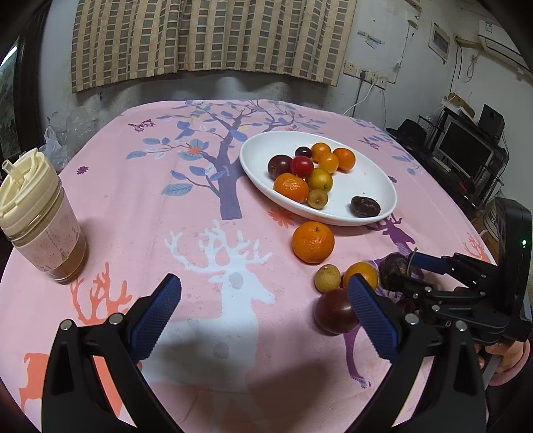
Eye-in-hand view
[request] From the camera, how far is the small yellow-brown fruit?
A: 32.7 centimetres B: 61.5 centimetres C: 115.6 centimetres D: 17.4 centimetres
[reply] D
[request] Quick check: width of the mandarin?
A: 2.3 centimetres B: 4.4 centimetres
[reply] B
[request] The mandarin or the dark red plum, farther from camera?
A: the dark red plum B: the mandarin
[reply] B
